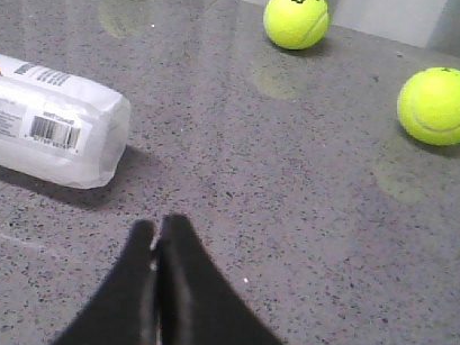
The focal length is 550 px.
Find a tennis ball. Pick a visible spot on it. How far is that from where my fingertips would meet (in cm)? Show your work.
Where the fingertips would meet: pixel (173, 260), depth ≈ 11.7 cm
Tennis ball: pixel (441, 101), depth ≈ 44.6 cm
Ahead = object depth - fingertip depth = 44.6 - 11.7 = 32.9 cm
Right of the fingertips ≈ 22.2 cm
Down from the fingertips ≈ -3.7 cm
Distance = sqrt(ahead^2 + right^2 + down^2) = sqrt(32.9^2 + 22.2^2 + (-3.7)^2) = 39.9 cm
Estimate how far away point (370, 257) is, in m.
0.365
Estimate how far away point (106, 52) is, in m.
0.548
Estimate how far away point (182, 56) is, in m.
0.561
